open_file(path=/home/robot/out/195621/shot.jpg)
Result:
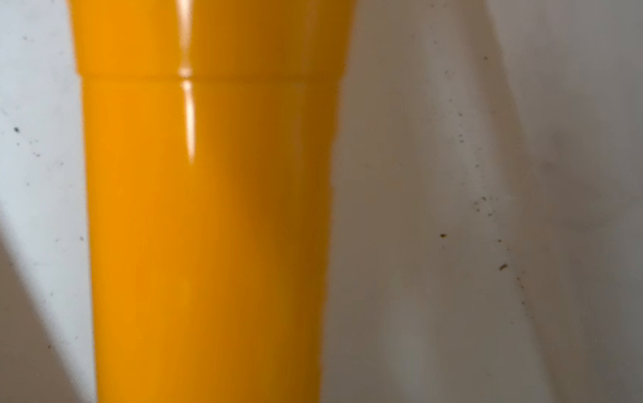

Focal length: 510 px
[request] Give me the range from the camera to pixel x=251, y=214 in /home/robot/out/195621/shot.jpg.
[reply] Around 6.0 centimetres.
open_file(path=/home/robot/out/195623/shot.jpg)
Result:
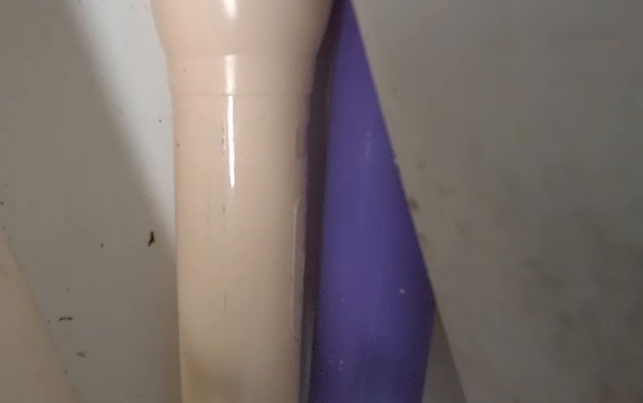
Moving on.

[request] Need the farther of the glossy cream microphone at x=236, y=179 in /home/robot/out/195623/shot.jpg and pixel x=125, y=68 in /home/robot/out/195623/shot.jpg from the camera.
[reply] Pixel x=125, y=68 in /home/robot/out/195623/shot.jpg.
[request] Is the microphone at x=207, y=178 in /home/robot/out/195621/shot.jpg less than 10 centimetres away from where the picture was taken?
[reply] Yes.
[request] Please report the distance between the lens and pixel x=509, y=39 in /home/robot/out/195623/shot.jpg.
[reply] Around 6.8 centimetres.
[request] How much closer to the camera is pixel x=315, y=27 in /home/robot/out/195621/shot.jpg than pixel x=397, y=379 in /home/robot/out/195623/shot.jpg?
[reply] 7.2 centimetres.
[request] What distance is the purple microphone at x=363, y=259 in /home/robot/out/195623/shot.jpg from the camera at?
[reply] Around 12.1 centimetres.
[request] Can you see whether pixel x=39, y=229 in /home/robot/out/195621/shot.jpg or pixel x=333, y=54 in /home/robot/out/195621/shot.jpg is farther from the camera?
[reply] Pixel x=39, y=229 in /home/robot/out/195621/shot.jpg.
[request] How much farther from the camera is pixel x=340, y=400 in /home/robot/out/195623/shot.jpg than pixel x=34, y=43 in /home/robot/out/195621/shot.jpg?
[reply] 2.1 centimetres.
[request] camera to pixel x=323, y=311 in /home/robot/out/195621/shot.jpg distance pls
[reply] Around 7.2 centimetres.
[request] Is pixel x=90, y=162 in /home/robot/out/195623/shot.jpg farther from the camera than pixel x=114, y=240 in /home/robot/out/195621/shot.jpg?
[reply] Yes.
